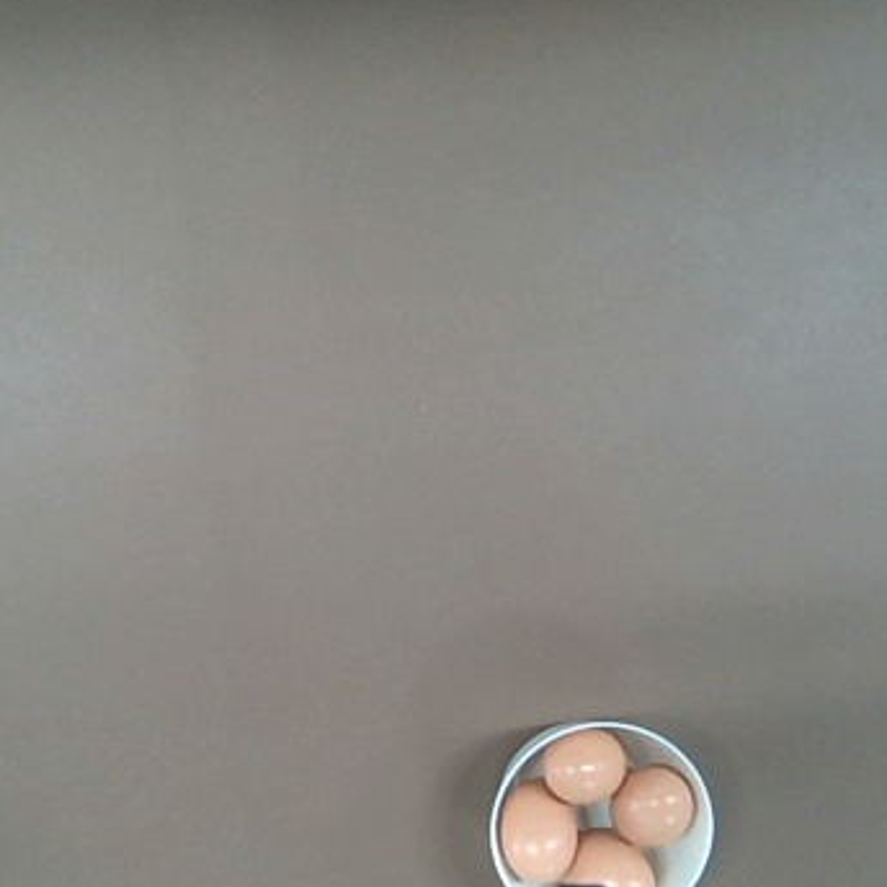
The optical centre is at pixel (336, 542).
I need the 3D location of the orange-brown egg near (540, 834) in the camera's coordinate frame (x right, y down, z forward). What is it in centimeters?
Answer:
(10.7, 15.2, 52.2)
